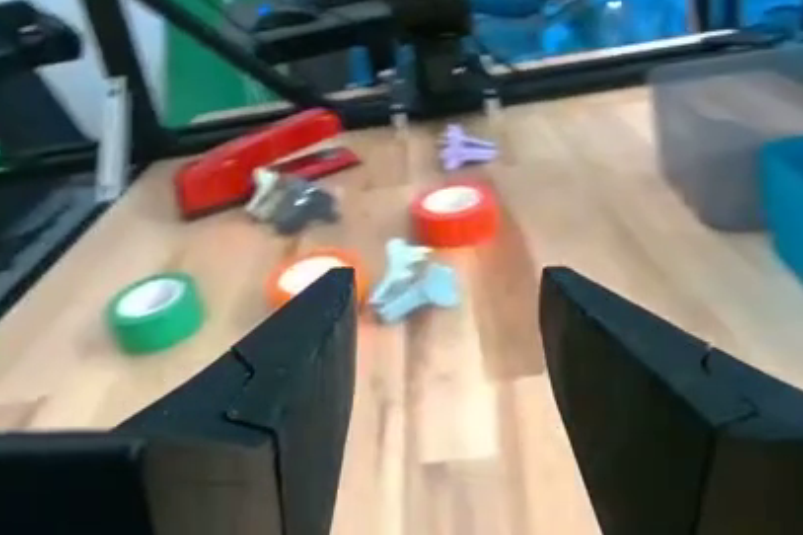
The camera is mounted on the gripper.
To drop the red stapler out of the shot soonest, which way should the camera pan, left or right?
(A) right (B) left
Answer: A
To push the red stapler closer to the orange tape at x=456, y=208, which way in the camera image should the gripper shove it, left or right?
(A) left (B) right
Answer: B
